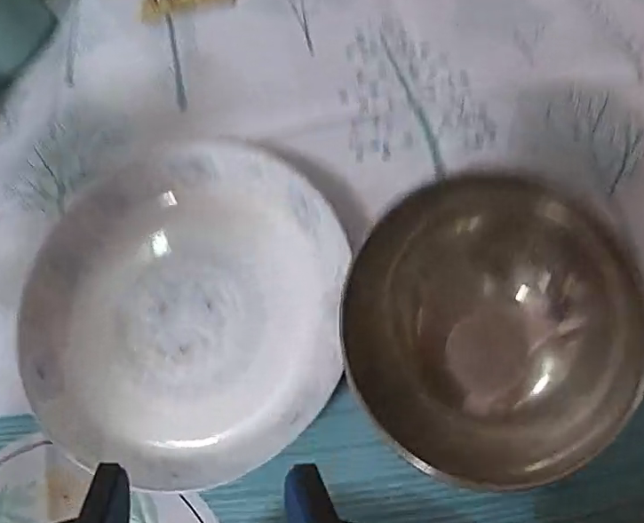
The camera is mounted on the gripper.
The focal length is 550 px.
**Question:** Find the distance between the spot at [173, 27] and the spot at [588, 52]. Give it in inches.
**Answer:** As the crow flies, the spot at [173, 27] to the spot at [588, 52] is 11.4 inches.

**Question:** Compare the spot at [333, 384] with the spot at [328, 146]: which one is closer to the camera?
**Answer:** Between the spot at [328, 146] and the spot at [333, 384], the nearer to the camera turns out to be the spot at [333, 384].

**Question:** how far away is the spot at [399, 162] from the camera in this shot
Give it in inches.
**Answer:** The spot at [399, 162] has a depth from the camera of 11.6 inches.

**Question:** How far does the spot at [380, 462] sit from the spot at [399, 162], in inches?
**Answer:** In the real scene, the spot at [399, 162] and the spot at [380, 462] are separated by 6.2 inches, point to point.

**Question:** Let me know the depth of the spot at [588, 52]. Give it in inches.
**Answer:** From the viewpoint of this photo, the spot at [588, 52] is 12.2 inches away.

**Question:** Is the spot at [173, 27] further back in the scene than the spot at [380, 462]? Yes or no?
**Answer:** yes

**Question:** Say how far the spot at [328, 146] is from the spot at [333, 384]. Give it in inches.
**Answer:** The direct distance between the spot at [328, 146] and the spot at [333, 384] works out to 5.6 inches.

**Question:** Say the depth of the spot at [75, 444]. Give it in inches.
**Answer:** The spot at [75, 444] lies at roughly 9.2 inches from the camera.

